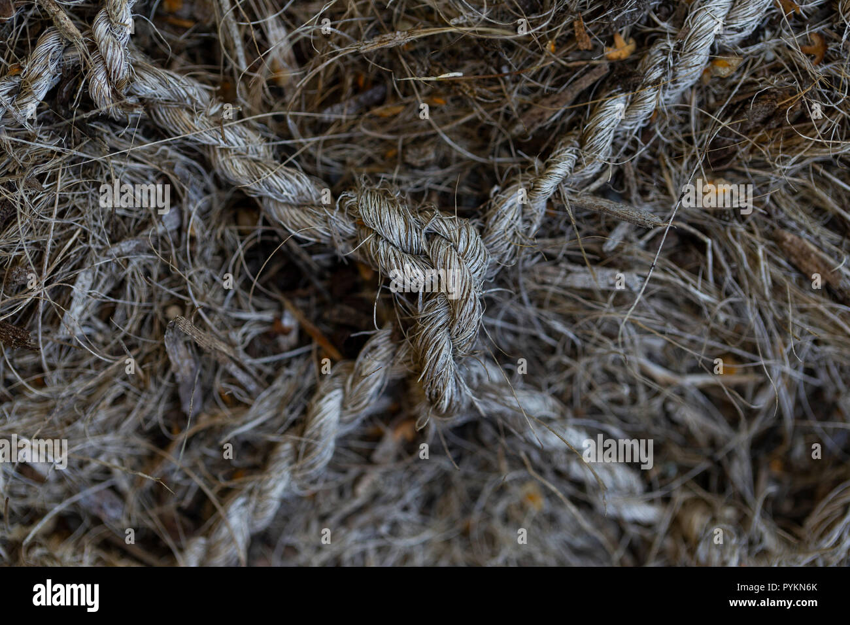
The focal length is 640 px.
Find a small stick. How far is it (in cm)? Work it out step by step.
Location: (617, 210)
Opposite edges: (569, 197), (665, 223)
Apparent size = √((665 - 569)² + (223 - 197)²) = 99 px
Physical size ≈ 1.5 cm
Depth = focal length · physical size / apparent size = 640 · 1.5 / 99 = 9.7 cm
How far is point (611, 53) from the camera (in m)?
0.100
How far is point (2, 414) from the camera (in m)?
0.107
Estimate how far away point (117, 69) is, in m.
0.094
